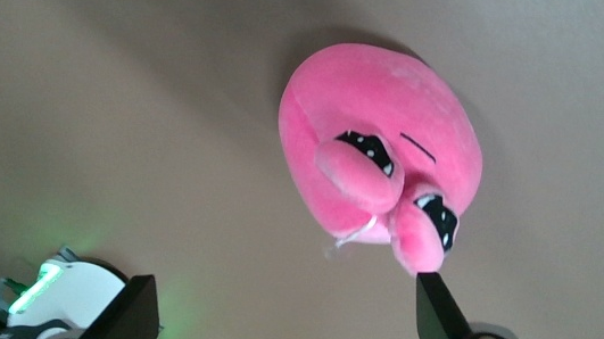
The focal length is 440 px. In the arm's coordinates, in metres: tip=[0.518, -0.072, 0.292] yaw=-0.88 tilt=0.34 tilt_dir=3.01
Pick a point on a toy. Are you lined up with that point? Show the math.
Toy: pixel (380, 145)
Spot straight below the gripper: (344, 157)
Offset right in the picture ~ 0.019 m
Offset up in the picture ~ -0.004 m
Picture right, in the arm's axes = (cos(yaw), sin(yaw)) = (cos(-0.88), sin(-0.88)) = (0.637, -0.771)
Picture up, in the arm's axes = (-sin(yaw), cos(yaw)) = (0.771, 0.637)
Move = offset right * picture right + offset up * picture up = 0.019 * (0.637, -0.771) + (-0.004) * (0.771, 0.637) = (0.009, -0.017) m
Target = tip + move = (0.518, -0.072) + (0.009, -0.017) = (0.527, -0.089) m
Length of the move = sqrt(0.009**2 + (-0.017)**2) = 0.019 m
Lined up (within 0.02 m)? 0.019 < 0.02, so yes
